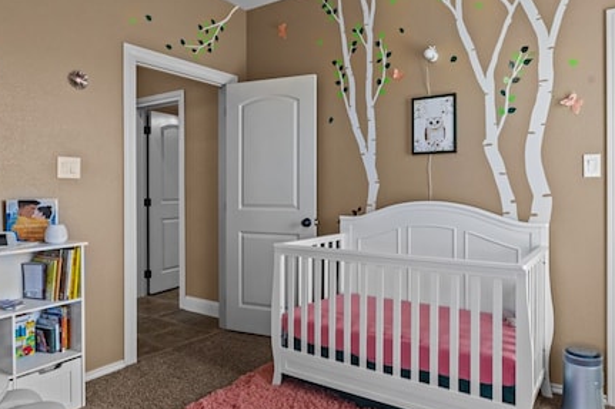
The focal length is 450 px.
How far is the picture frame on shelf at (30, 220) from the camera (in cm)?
238.4
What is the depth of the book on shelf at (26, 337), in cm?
225.8
